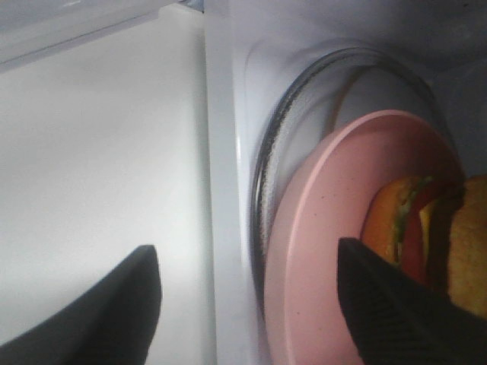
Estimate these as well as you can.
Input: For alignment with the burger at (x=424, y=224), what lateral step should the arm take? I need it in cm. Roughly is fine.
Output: Right: 10 cm.
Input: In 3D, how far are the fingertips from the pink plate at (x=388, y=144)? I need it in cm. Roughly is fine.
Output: ~18 cm.
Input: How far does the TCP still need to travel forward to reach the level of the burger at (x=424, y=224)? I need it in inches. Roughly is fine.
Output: ~3 in.
